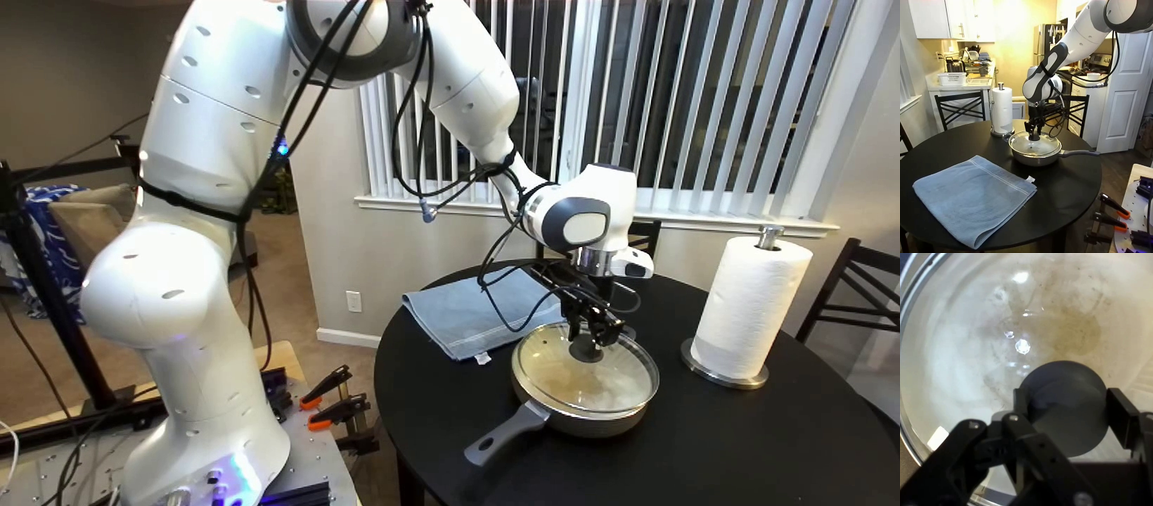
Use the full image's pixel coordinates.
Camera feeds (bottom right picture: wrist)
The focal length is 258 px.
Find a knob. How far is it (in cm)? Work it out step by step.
Pixel: (1070, 422)
Edge pixels: (1032, 371), (1104, 436)
Span in the image = sqrt((1104 - 1032)**2 + (436 - 371)**2) = 97 px
Real span ~ 5.9 cm
Depth = focal length * real span / span in the image = 258 * 5.9 / 97 = 15.7 cm
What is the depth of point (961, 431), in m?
0.11
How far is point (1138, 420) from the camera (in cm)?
12.6
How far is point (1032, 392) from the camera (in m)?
0.16
